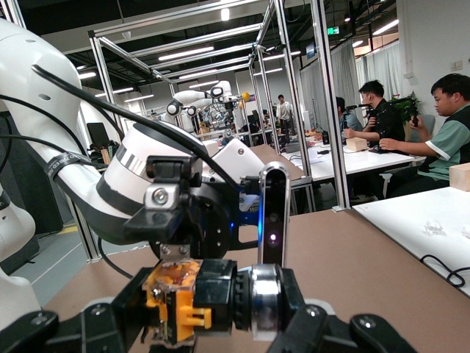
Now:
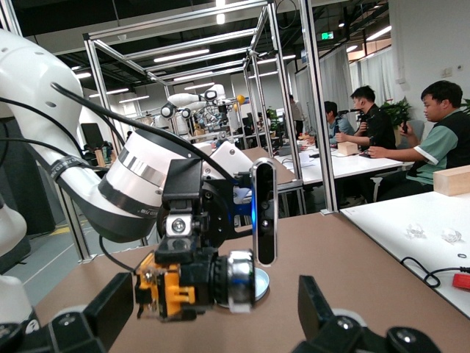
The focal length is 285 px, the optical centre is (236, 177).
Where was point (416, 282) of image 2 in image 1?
[439, 282]
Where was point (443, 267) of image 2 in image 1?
[467, 265]
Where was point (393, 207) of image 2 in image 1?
[407, 203]
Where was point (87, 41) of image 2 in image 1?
[92, 38]
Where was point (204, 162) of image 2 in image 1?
moved
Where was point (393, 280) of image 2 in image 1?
[413, 279]
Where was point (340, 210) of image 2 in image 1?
[352, 207]
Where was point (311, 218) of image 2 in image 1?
[322, 215]
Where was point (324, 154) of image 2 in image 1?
[336, 150]
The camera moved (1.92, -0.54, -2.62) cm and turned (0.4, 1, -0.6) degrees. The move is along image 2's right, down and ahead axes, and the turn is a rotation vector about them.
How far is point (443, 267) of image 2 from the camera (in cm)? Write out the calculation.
Same point in image 1: (467, 265)
Lens distortion: small
With the camera's turn undone = (467, 265) rotated by (-0.4, -1, 0.6) degrees = (458, 268)
Parallax in x = 458 - 443 = 15 px
Pixels from centre = 458 - 236 = 222 px
Depth = (focal length × move right - pixels from centre × move ahead) / parallax = (285 × 1.92 - 222 × (-2.62)) / 15 = (547.2 - (-581.64)) / 15 = 1128.84 / 15 = 75.3 cm
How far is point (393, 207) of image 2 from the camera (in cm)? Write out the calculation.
Same point in image 1: (407, 203)
Lens distortion: small
With the camera's turn undone = (407, 203) rotated by (-0.4, -1, 0.6) degrees = (400, 206)
Parallax in x = 400 - 393 = 7 px, too small to triangulate
Depth ≈ 121.4 cm
